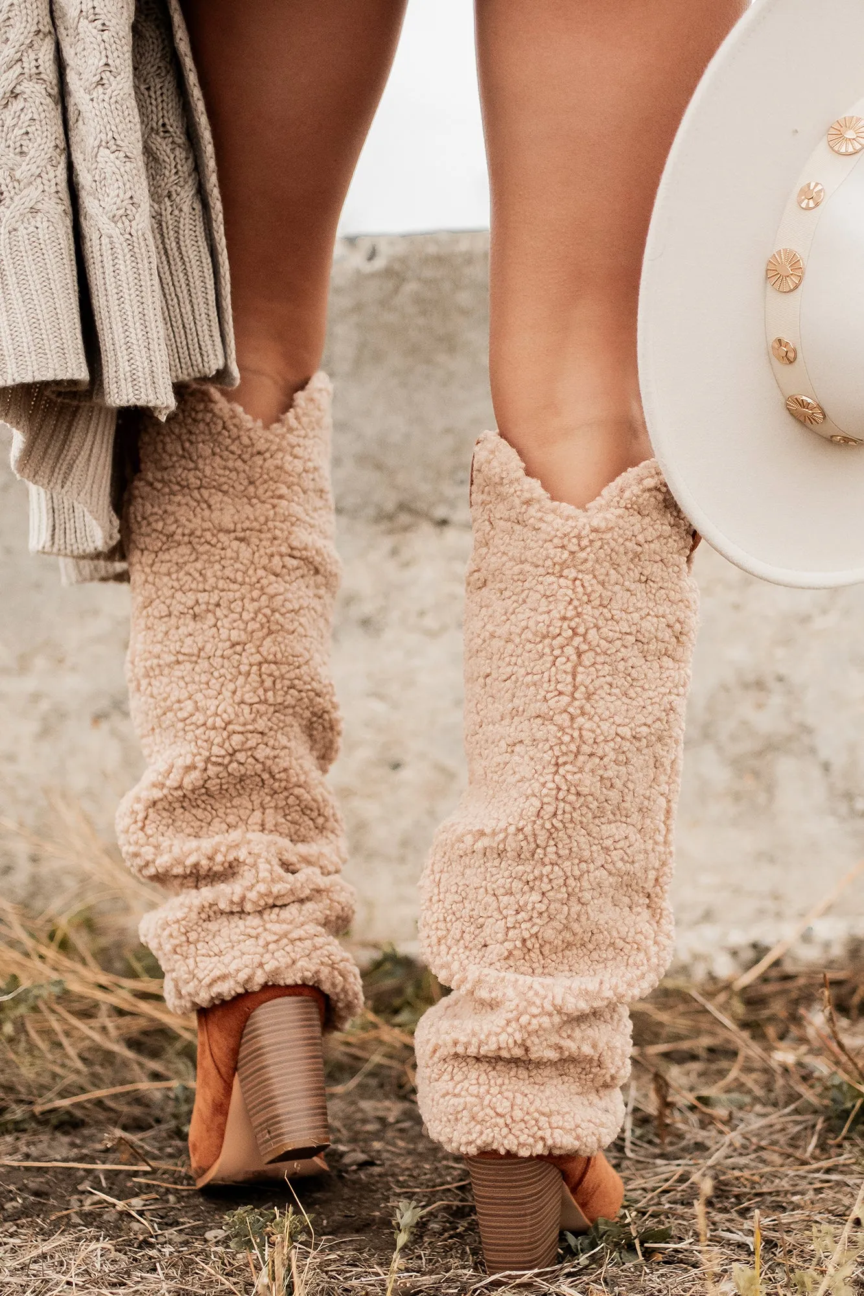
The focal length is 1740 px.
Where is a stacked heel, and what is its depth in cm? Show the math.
Pixel: (284, 1078)
Edge pixels: (279, 999), (290, 1158)
Apparent size = √((290 − 279)² + (1158 − 999)²) = 159 px
Real size ≈ 8.9 cm
Distance from the camera = focal length × real size ÷ apparent size = 1740 × 8.9 ÷ 159 = 97.4 cm
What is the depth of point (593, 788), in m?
0.879
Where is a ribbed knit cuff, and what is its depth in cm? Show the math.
Pixel: (129, 317)
Edge pixels: (112, 229), (144, 404)
Apparent size = √((144 − 112)² + (404 − 229)²) = 178 px
Real size ≈ 9.1 cm
Distance from the camera = focal length × real size ÷ apparent size = 1740 × 9.1 ÷ 178 = 89.0 cm
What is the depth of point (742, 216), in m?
0.835
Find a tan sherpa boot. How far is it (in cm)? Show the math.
Pixel: (559, 815)
Edge pixels: (514, 1217), (618, 478)
Apparent size = √((618 − 514)² + (1217 − 478)²) = 746 px
Real size ≈ 38.2 cm
Distance from the camera = focal length × real size ÷ apparent size = 1740 × 38.2 ÷ 746 = 89.1 cm
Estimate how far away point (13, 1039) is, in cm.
130.1
